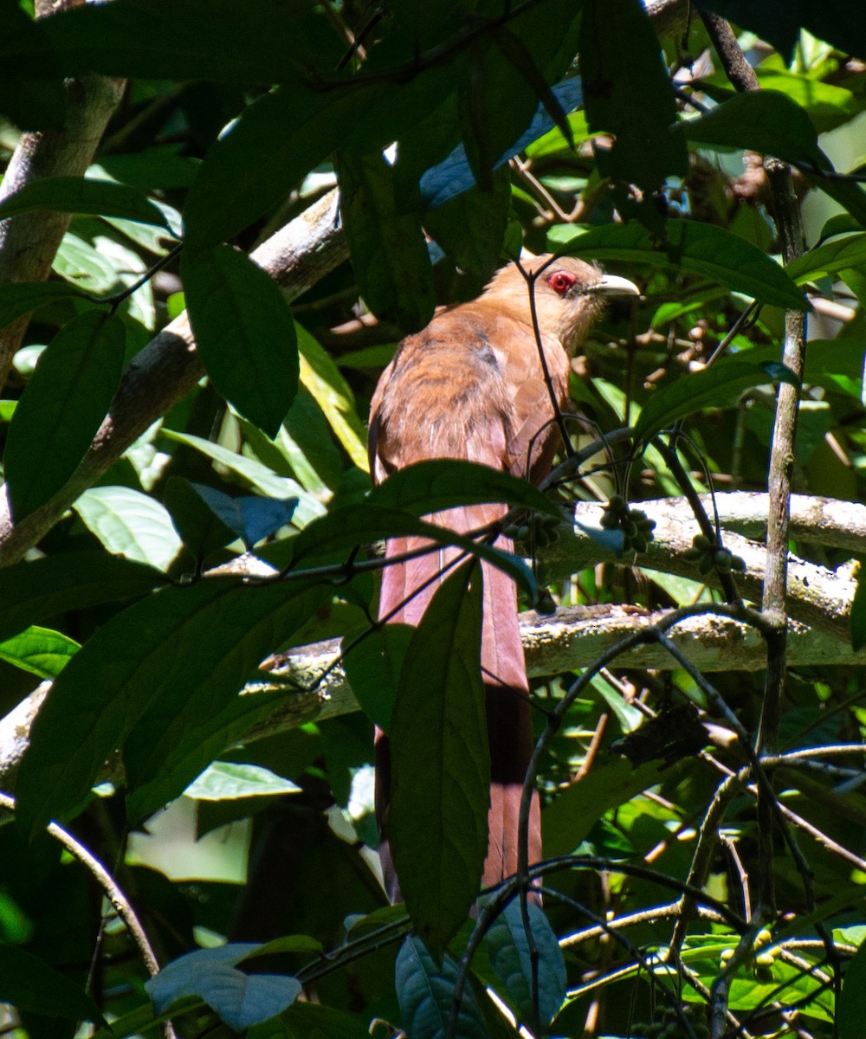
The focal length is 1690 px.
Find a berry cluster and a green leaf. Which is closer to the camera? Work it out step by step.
Berry cluster: at (712, 556), depth ≈ 106.6 cm
Green leaf: at (441, 764), depth ≈ 95.1 cm
Compare the depths: 95.1 < 106.6
Closer: green leaf
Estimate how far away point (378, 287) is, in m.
1.034
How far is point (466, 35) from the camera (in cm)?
85.7
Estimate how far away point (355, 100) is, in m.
0.862
